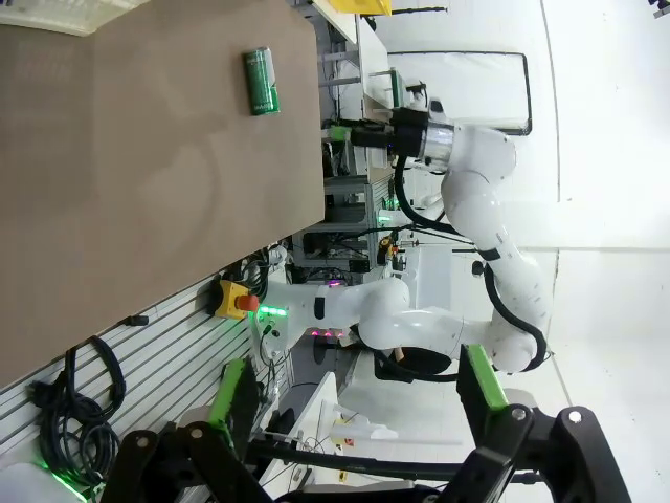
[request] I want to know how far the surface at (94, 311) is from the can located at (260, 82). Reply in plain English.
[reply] My estimate is 0.51 metres.
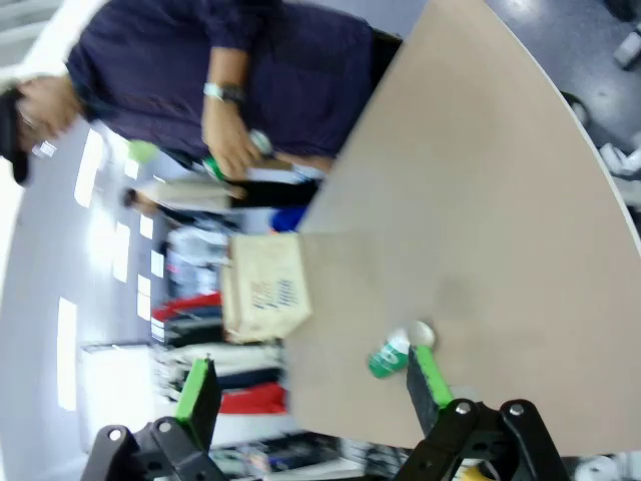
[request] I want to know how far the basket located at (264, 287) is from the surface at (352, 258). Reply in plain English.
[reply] My estimate is 0.33 metres.
